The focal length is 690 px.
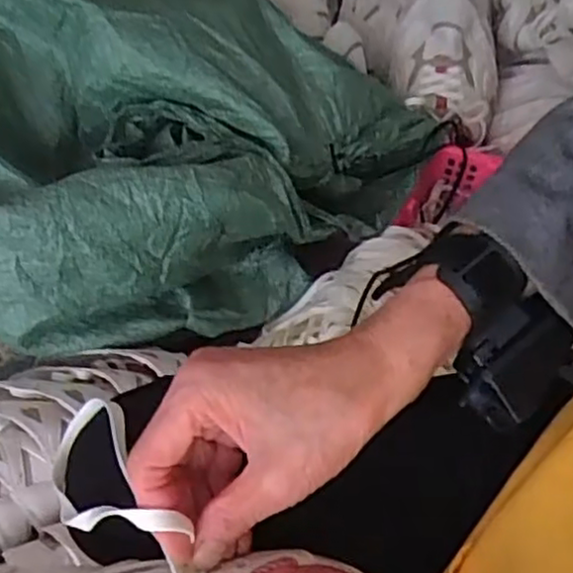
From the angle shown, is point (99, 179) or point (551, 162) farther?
point (99, 179)

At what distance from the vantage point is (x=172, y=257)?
691 millimetres

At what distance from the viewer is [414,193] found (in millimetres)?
865

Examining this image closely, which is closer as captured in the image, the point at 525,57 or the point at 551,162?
the point at 551,162

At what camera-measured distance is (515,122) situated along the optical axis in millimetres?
900

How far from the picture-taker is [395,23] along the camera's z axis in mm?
922

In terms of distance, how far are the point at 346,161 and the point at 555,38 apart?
0.28 meters

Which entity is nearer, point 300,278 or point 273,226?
point 273,226

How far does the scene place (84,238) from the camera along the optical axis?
64.2 cm

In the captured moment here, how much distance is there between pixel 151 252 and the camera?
67.9cm

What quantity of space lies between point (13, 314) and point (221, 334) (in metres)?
0.22

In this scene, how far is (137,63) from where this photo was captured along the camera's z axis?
69.2 cm

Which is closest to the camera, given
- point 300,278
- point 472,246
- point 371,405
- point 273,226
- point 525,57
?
point 371,405

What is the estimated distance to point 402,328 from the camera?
0.31 meters

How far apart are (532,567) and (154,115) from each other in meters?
0.59

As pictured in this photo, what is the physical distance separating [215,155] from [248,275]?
160 mm

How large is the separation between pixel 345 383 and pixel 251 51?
20.73 inches

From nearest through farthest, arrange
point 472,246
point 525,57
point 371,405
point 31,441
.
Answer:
point 371,405 < point 472,246 < point 31,441 < point 525,57

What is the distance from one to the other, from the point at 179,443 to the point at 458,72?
0.69 meters

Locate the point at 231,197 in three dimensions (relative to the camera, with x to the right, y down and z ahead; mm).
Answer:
(-56, -88, 689)

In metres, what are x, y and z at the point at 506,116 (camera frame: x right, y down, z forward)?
(0.274, -0.212, 0.903)

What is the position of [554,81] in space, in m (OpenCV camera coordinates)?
(0.323, -0.247, 0.880)

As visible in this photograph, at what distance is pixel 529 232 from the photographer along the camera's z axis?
0.33 meters
